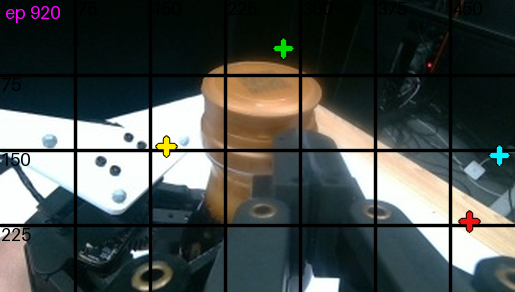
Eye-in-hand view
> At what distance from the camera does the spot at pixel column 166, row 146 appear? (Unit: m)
0.156 meters
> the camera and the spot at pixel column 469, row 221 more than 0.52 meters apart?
nope
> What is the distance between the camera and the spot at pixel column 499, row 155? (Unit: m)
1.507 meters
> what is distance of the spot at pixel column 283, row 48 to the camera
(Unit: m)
1.440 meters
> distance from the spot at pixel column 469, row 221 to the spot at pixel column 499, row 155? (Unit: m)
1.395 meters
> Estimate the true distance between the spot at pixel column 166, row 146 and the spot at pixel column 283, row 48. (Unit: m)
1.359 meters
